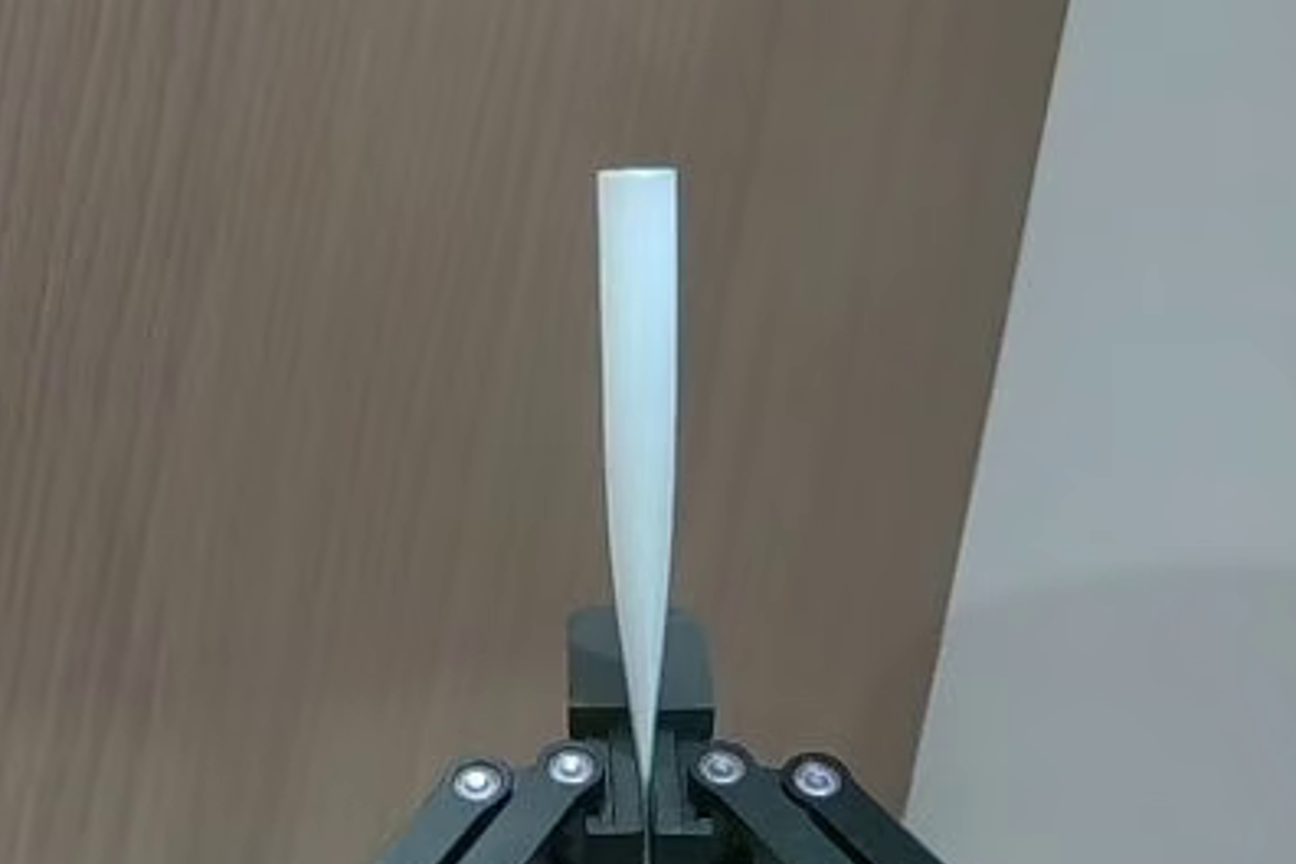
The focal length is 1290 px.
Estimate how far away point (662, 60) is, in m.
0.442
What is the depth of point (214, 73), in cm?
30.3
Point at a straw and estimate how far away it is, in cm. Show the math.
Location: (639, 430)
Endpoints: (638, 168), (638, 760)
Size in pixels = 760 - 168 = 592 px
True size ~ 7.2 cm
Distance = focal length * true size / size in pixels = 1290 * 7.2 / 592 = 15.7 cm
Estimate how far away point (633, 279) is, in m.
0.155
